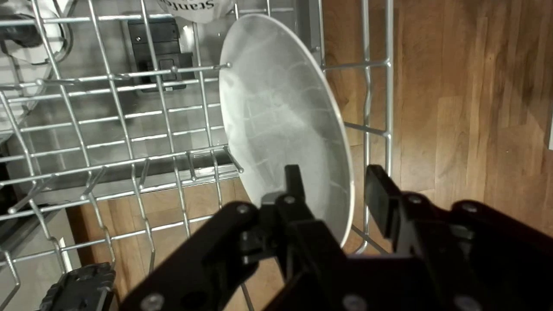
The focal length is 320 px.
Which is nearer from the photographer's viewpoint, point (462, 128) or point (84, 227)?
point (84, 227)

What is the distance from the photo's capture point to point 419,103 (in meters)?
1.095

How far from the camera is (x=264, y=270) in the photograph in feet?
3.663

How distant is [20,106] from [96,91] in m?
0.079

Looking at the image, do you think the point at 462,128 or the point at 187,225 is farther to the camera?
the point at 462,128

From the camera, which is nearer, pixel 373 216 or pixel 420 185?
pixel 373 216

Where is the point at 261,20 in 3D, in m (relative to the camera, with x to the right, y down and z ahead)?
(-0.012, -0.092, 0.215)

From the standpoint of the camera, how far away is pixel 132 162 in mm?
329

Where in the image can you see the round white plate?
(278, 99)

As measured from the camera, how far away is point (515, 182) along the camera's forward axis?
51.57 inches

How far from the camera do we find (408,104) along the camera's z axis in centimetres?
108.2

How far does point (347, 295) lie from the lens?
2.79 inches

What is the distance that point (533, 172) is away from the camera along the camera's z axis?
1.323 m

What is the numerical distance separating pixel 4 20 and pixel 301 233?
0.306 meters

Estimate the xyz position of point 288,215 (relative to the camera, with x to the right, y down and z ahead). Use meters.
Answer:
(0.004, 0.022, 0.115)

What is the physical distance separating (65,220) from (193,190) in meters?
0.318

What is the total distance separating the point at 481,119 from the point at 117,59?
1.219 meters

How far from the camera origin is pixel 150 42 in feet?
0.958
